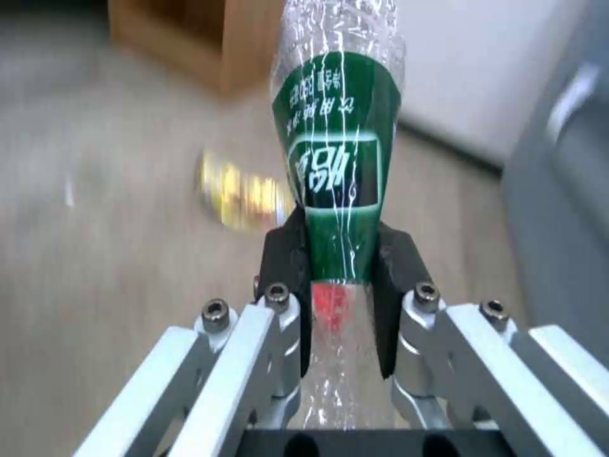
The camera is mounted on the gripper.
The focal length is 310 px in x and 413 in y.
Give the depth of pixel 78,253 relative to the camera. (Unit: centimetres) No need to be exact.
~43 centimetres
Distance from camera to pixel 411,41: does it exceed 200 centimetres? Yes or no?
no
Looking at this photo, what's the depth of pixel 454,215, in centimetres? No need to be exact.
~80 centimetres
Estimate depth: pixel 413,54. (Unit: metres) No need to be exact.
~1.00 metres
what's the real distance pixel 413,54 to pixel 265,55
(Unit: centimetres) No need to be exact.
~48 centimetres
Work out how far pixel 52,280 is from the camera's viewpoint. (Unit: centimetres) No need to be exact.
~39 centimetres
